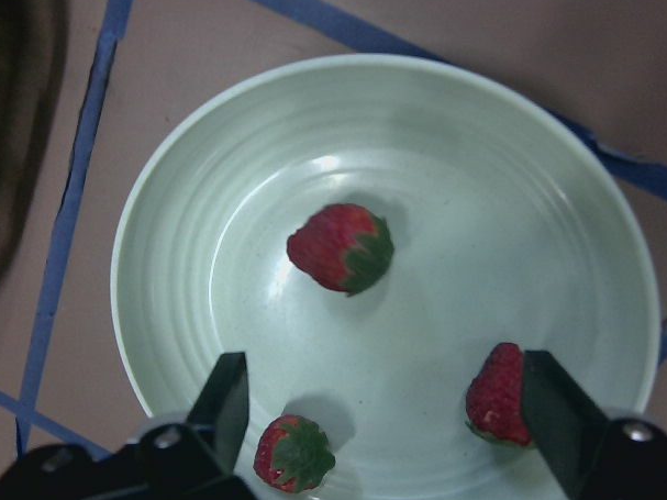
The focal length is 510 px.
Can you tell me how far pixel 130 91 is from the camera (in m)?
0.201

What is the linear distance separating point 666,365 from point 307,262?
13.7cm

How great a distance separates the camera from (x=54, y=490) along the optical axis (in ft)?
0.292

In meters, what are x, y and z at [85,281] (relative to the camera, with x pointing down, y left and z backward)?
(0.015, 0.113, -0.237)

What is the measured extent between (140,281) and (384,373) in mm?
104

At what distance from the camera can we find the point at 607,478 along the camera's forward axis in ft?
0.268

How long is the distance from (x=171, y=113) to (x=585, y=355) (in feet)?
0.581

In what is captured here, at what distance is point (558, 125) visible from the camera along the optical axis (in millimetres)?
149

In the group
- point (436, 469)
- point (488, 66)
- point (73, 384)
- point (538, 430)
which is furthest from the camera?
point (73, 384)

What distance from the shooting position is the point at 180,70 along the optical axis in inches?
7.62

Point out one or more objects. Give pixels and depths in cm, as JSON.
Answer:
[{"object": "plate", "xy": [151, 228], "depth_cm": 19.8}]

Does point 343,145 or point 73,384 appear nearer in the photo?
point 343,145

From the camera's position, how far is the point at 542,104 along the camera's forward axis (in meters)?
0.168

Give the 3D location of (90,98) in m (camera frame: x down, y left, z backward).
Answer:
(-0.060, 0.097, -0.207)

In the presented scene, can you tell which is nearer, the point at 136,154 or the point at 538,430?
the point at 538,430

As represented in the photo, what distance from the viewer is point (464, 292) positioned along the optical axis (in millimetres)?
189

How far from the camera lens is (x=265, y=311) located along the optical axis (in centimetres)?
21.1

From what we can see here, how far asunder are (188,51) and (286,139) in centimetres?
5.1
